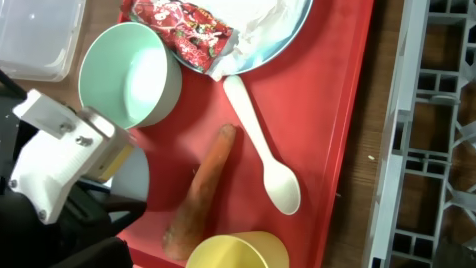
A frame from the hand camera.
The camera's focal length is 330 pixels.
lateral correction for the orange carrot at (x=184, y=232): left
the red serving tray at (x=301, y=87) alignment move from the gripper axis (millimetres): right 20 / down 23
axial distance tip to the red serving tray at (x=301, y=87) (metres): 0.251
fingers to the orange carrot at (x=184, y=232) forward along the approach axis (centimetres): 17.5
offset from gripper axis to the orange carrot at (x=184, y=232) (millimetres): left 94 / down 146
